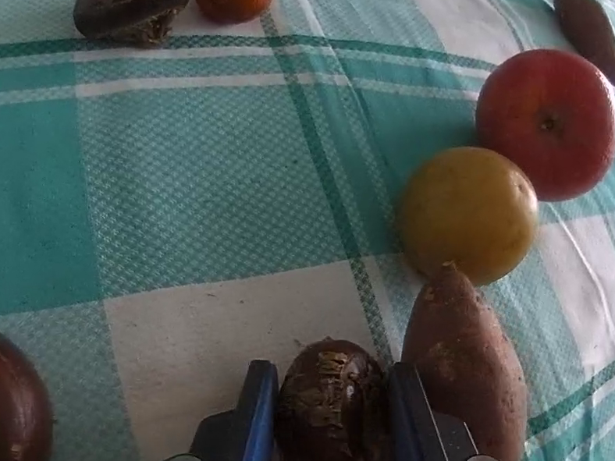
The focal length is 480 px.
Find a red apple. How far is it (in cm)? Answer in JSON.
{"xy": [550, 121], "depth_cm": 17.2}
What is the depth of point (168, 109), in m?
0.149
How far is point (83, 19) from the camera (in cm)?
13.4
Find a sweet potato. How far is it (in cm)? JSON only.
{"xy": [463, 359], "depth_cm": 12.1}
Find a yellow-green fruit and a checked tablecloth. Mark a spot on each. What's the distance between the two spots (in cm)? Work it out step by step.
Yellow-green fruit: at (467, 211), depth ~ 14.2 cm
Checked tablecloth: at (22, 171), depth ~ 12.1 cm
Offset across the image ~ 13.4 cm
Depth offset = 14.2 - 12.1 = 2.1 cm
Distance = sqrt(offset across the image**2 + depth offset**2) = sqrt(13.4**2 + 2.1**2) = 13.6 cm
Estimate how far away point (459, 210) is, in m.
0.142
